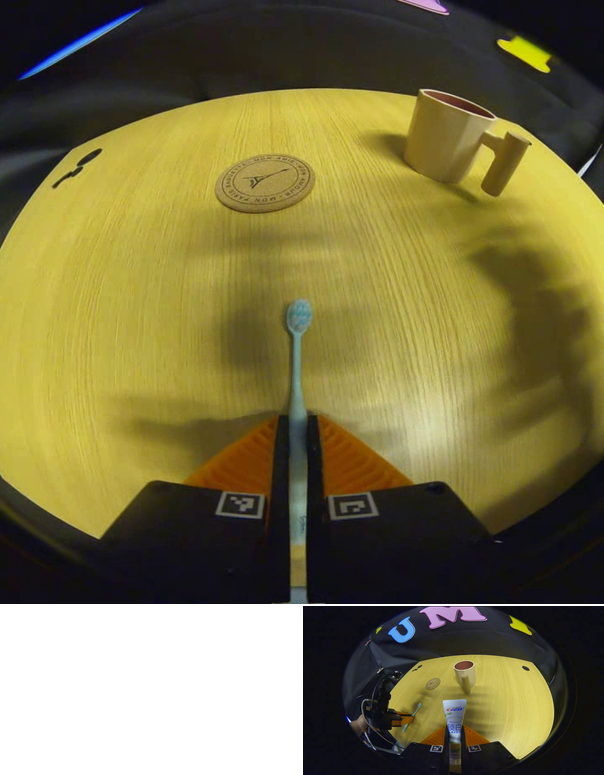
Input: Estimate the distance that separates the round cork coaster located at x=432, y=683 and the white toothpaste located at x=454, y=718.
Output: 0.318 m.
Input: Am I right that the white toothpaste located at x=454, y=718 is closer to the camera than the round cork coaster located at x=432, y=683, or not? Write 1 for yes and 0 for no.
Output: 1
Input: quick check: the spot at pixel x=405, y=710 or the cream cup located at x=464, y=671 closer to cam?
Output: The cream cup located at x=464, y=671.
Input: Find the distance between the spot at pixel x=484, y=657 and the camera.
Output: 0.452 m.
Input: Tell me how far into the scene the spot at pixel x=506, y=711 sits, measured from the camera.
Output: 0.203 m.
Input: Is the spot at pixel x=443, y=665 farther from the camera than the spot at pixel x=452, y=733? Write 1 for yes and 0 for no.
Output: 1
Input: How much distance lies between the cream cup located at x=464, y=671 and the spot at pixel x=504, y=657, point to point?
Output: 0.424 m.
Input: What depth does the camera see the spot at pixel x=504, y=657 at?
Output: 0.399 m.
